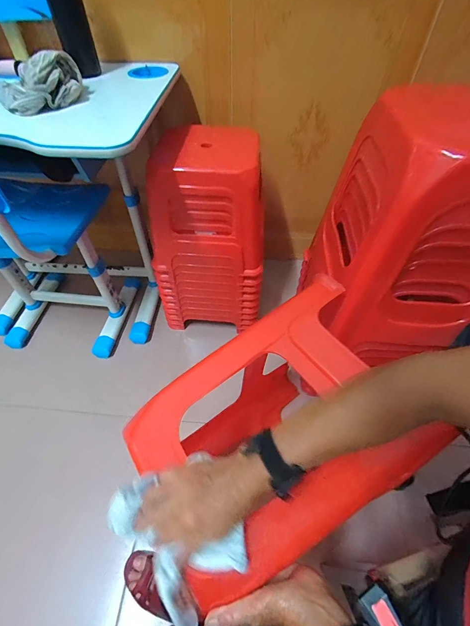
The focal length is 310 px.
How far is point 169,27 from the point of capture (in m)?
0.713

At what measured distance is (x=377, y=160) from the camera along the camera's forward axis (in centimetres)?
52.6

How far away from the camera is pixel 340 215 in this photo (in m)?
0.736

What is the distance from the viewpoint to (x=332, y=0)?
61.9cm

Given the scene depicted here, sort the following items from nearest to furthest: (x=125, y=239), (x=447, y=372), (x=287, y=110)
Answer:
(x=447, y=372)
(x=287, y=110)
(x=125, y=239)

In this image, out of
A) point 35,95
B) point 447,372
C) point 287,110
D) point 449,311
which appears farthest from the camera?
point 287,110

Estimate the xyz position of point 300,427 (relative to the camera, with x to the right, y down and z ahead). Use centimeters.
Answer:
(6.8, 11.9, 32.1)

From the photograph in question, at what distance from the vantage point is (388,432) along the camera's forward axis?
291 mm

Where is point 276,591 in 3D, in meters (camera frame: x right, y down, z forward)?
(0.043, 0.292, 0.324)

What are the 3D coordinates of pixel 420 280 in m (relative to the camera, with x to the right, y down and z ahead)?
(0.347, -0.062, 0.583)

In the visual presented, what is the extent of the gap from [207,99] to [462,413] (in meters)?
0.949

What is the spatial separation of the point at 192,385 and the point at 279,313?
0.205m

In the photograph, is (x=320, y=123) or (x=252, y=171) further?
(x=320, y=123)

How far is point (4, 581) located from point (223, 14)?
1.338 metres

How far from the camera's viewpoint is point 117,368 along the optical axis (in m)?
0.996

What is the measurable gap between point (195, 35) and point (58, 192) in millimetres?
514

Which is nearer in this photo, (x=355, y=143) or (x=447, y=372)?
(x=447, y=372)

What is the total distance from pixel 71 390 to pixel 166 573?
726 millimetres

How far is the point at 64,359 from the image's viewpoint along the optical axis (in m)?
0.978

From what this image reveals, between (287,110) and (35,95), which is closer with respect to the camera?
(35,95)

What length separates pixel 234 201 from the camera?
0.675m

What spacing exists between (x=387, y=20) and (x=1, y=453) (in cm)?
132.8

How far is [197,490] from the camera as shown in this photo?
0.337 metres
